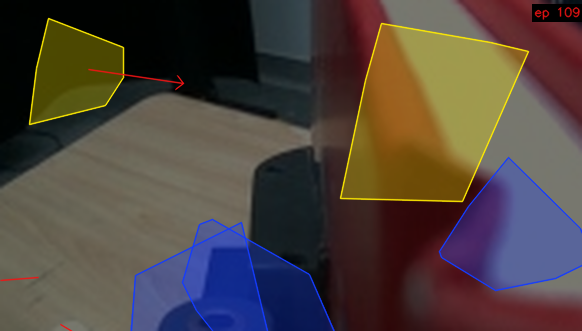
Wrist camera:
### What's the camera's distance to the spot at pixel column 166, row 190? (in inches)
It's about 25.6 inches away.

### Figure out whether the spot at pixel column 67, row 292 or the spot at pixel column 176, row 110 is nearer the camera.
It's the spot at pixel column 67, row 292.

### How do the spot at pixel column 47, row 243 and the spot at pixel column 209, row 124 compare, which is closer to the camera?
The spot at pixel column 47, row 243 is closer.

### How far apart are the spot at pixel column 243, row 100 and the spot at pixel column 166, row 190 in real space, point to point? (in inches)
About 56.2 inches.

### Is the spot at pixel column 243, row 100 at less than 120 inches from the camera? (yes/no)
Yes

